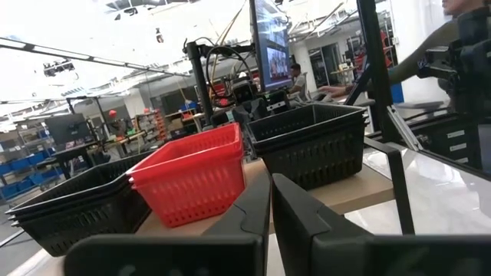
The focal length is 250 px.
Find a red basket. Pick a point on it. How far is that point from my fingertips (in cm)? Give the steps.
Where the fingertips would meet: pixel (270, 183), depth ≈ 11.0 cm
Red basket: pixel (188, 179), depth ≈ 26.3 cm
Forward = object depth − fingertip depth = 26.3 − 11.0 = 15.3 cm
Right of the fingertips ≈ -7.3 cm
Down from the fingertips ≈ 2.2 cm
Distance = √(forward² + right² + down²) = √(15.3² + (-7.3)² + 2.2²) = 17.1 cm
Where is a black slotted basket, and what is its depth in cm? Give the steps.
Location: (308, 139)
Edge pixels: (264, 160), (363, 131)
Apparent span = √((363 − 264)² + (160 − 131)²) = 103 px
Actual span ≈ 10.9 cm
Distance from the camera = focal length × actual span / apparent span = 250 × 10.9 / 103 = 26.5 cm
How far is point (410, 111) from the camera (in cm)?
74.5
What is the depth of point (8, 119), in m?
3.674
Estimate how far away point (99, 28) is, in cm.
357.2
